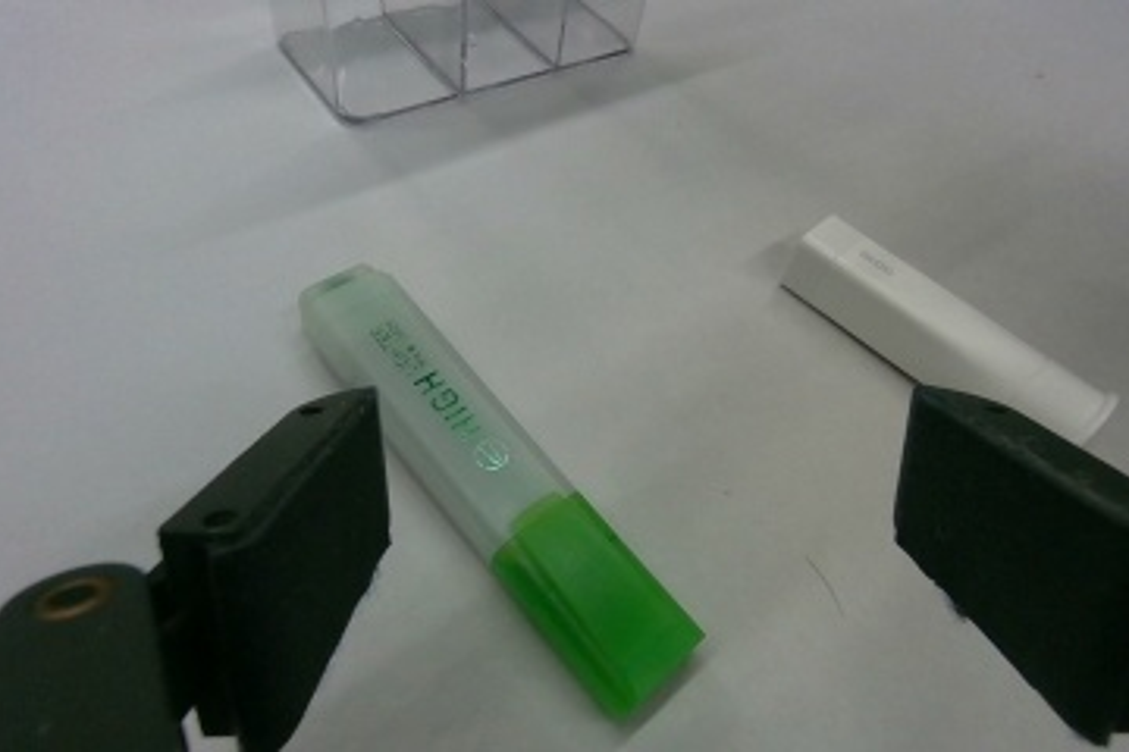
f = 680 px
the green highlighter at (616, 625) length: 11.8 centimetres
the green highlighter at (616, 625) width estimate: 2.3 centimetres
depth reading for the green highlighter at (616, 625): 13.0 centimetres
